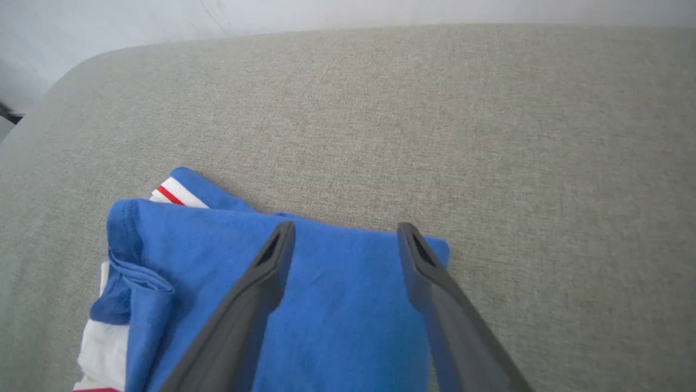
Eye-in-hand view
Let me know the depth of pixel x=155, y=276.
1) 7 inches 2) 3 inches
1
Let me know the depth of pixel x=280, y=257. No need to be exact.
3 inches
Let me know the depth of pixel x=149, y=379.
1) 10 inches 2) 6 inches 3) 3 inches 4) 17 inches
2
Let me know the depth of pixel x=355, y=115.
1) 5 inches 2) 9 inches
2
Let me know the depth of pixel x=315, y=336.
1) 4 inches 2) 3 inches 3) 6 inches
3
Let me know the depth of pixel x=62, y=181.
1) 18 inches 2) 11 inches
2
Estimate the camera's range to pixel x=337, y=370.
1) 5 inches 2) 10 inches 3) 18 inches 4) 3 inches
1
